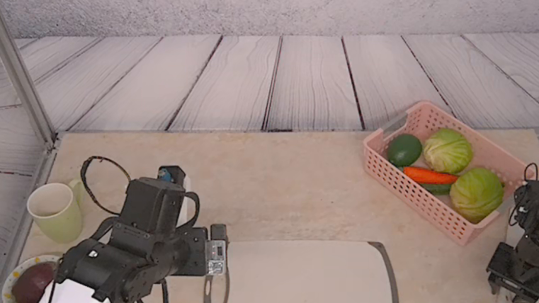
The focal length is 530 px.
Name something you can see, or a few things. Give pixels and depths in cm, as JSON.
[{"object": "dark green avocado", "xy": [404, 150], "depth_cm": 115.0}, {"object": "orange carrot", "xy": [424, 176], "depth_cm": 112.3}]
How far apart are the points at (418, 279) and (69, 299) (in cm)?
67.7
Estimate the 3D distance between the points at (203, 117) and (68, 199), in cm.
37.7
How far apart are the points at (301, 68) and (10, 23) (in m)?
0.588
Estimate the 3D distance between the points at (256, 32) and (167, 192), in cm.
56.6
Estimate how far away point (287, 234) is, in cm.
106.0
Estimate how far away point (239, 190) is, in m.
1.138
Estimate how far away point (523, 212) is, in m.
0.791
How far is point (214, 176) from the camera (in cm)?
116.4
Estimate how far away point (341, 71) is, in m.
1.141
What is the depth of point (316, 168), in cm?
118.2
